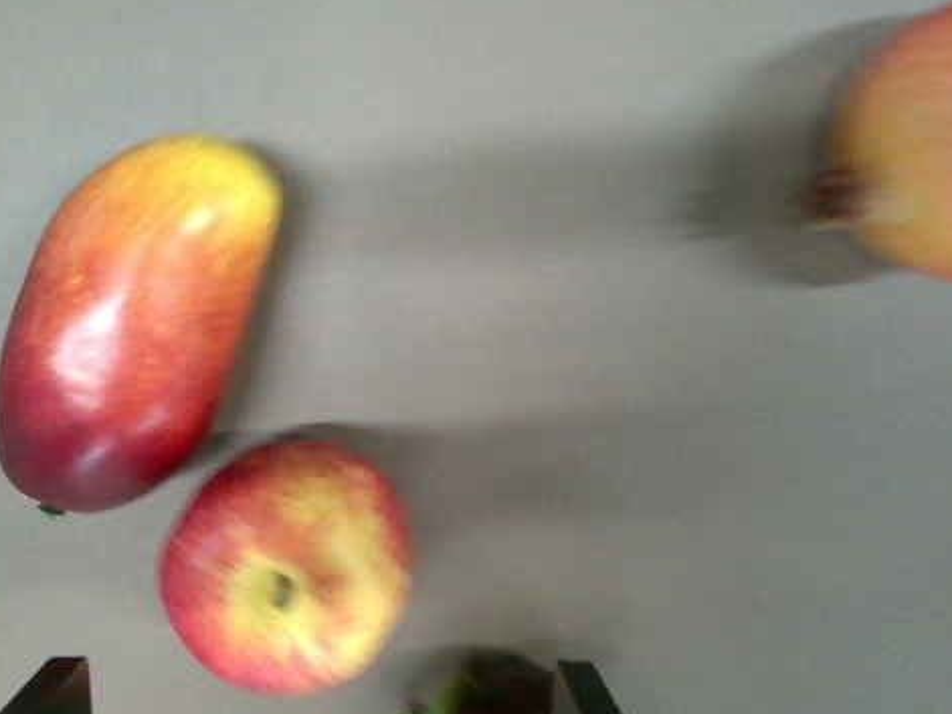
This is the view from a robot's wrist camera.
How long is the red-and-yellow mango-like fruit seen at 142,284 in reality? -> Best guess, 0.115 m.
I'd like to know the width of the red-and-yellow mango-like fruit seen at 142,284. -> Something like 0.060 m.
Quick one: depth of the red-and-yellow mango-like fruit seen at 142,284? -> I'd estimate 0.208 m.
Measure the red-and-yellow mango-like fruit seen at 142,284 to the apple seen at 286,573, straight line. -> About 0.087 m apart.
Measure the width of the apple seen at 286,573 from the image. -> 0.068 m or so.
What is the depth value of the apple seen at 286,573? -> 0.215 m.
